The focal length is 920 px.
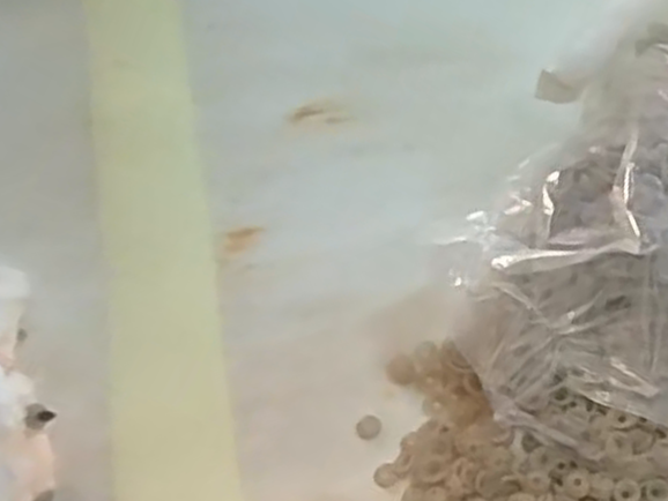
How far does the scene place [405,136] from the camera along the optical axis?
0.41m

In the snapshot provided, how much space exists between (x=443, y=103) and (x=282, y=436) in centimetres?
16.7

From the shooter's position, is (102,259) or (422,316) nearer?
(422,316)

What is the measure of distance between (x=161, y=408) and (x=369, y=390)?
7.7 cm

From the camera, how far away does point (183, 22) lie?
1.494 feet

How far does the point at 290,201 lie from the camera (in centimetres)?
40.1

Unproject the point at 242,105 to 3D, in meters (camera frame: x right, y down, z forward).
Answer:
(-0.039, -0.065, 0.428)

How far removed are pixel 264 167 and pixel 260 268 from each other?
49mm

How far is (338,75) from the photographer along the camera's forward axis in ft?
1.42

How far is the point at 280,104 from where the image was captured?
16.80 inches

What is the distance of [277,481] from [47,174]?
177 mm

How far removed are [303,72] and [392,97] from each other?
1.66 inches

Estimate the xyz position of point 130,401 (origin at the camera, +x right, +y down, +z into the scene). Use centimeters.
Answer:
(-7.3, 5.6, 36.5)

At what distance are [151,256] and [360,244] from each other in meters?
0.08

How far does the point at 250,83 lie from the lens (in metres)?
0.43

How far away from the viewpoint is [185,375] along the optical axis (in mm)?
367

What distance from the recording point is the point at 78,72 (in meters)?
0.46

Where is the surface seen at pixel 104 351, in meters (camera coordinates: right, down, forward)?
(-0.084, 0.039, 0.376)

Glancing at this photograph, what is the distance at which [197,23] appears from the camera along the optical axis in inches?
17.87
